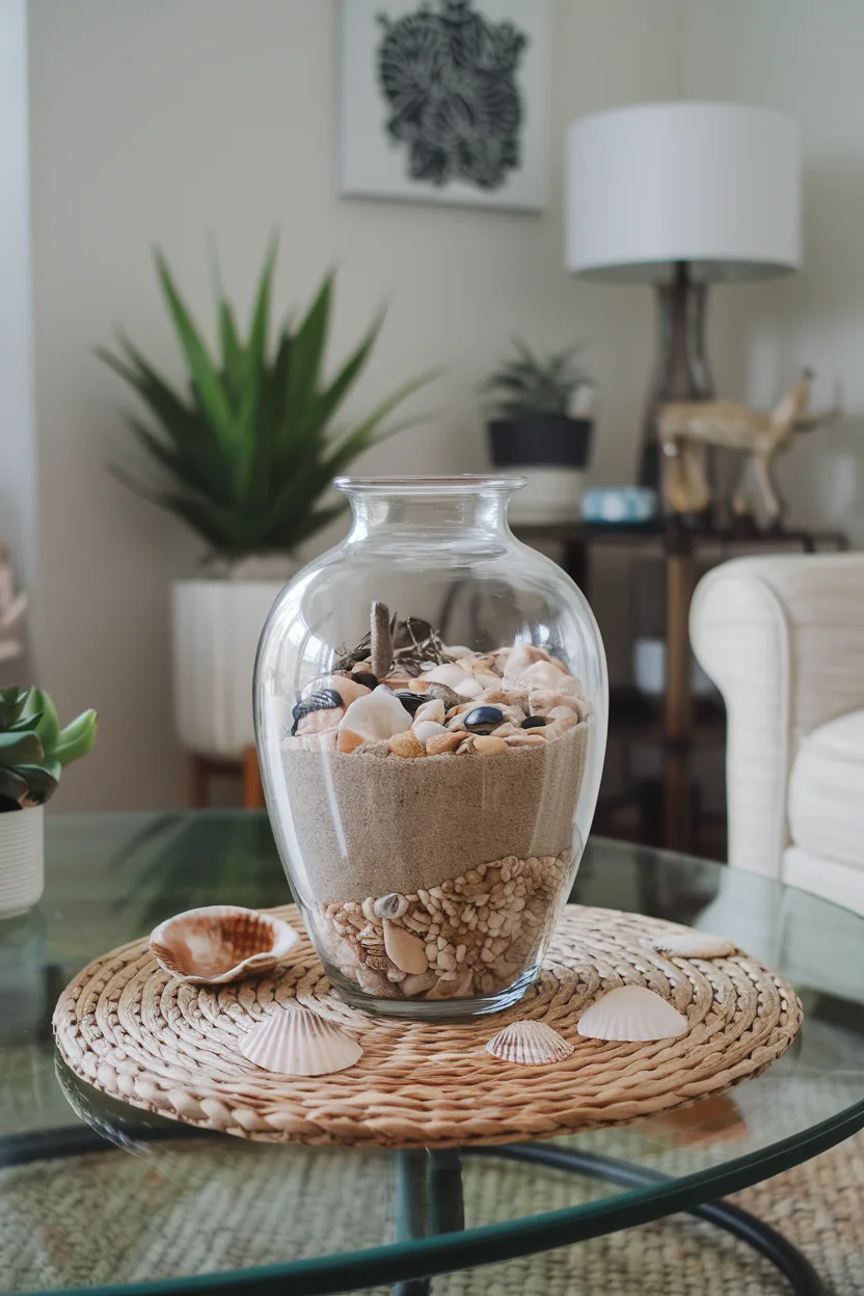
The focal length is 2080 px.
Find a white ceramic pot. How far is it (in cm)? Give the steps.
Location: (218, 662)
Edges: (209, 754), (225, 581)
Span in the image = √((225 - 209)² + (754 - 581)²) = 174 px
Real span ≈ 18.8 cm
Distance = focal length · real span / span in the image = 2080 · 18.8 / 174 = 224.7 cm
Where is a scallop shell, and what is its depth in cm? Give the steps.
Location: (220, 944)
Edges: (152, 949), (298, 937)
Span in the image = √((298 - 152)² + (949 - 937)²) = 146 px
Real span ≈ 8.8 cm
Distance = focal length · real span / span in the image = 2080 · 8.8 / 146 = 125.4 cm
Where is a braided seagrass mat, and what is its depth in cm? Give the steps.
Location: (427, 1060)
Edges: (63, 1055), (800, 1024)
Span in the image = √((800 - 63)² + (1055 - 1024)²) = 738 px
Real span ≈ 39.9 cm
Distance = focal length · real span / span in the image = 2080 · 39.9 / 738 = 112.5 cm
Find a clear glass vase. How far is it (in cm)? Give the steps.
Location: (430, 746)
Edges: (430, 477), (430, 1018)
Span in the image = 1018 - 477 = 541 px
Real span ≈ 30.5 cm
Distance = focal length · real span / span in the image = 2080 · 30.5 / 541 = 117.3 cm
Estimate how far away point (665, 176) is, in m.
2.368
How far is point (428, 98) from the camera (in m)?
2.591
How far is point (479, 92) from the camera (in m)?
2.633
